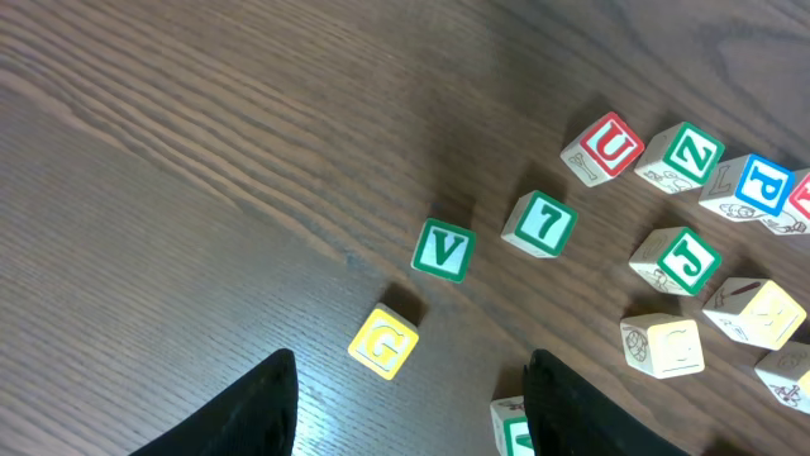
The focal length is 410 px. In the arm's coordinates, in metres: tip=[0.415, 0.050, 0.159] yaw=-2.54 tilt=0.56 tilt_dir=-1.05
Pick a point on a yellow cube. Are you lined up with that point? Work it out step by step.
Yellow cube: pixel (386, 340)
Where the gripper would land: (393, 314)
Error right in the image ~ -0.004 m
Error up in the image ~ -0.014 m
Image right, in the arm's axes = (cos(yaw), sin(yaw)) = (cos(-2.54), sin(-2.54)) = (-0.824, -0.566)
Image up, in the arm's axes = (-sin(yaw), cos(yaw)) = (0.566, -0.824)
Move = error right * image right + error up * image up = -0.004 * (-0.824, -0.566) + (-0.014) * (0.566, -0.824) = (-0.005, 0.014) m
New position = tip + move = (0.415, 0.050) + (-0.005, 0.014) = (0.410, 0.064) m
Distance to move = sqrt((-0.005)**2 + 0.014**2) = 0.015 m
Lined up (within 0.02 m)? 0.015 < 0.02, so yes
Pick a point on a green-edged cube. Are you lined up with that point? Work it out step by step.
Green-edged cube: pixel (446, 246)
Where the gripper would land: (393, 314)
Error right in the image ~ 0.030 m
Error up in the image ~ 0.038 m
Image right, in the arm's axes = (cos(yaw), sin(yaw)) = (cos(-2.54), sin(-2.54)) = (-0.824, -0.566)
Image up, in the arm's axes = (-sin(yaw), cos(yaw)) = (0.566, -0.824)
Move = error right * image right + error up * image up = 0.030 * (-0.824, -0.566) + 0.038 * (0.566, -0.824) = (-0.003, -0.048) m
New position = tip + move = (0.415, 0.050) + (-0.003, -0.048) = (0.412, 0.002) m
Distance to move = sqrt((-0.003)**2 + (-0.048)**2) = 0.048 m
Lined up (within 0.02 m)? 0.048 >= 0.02, so no
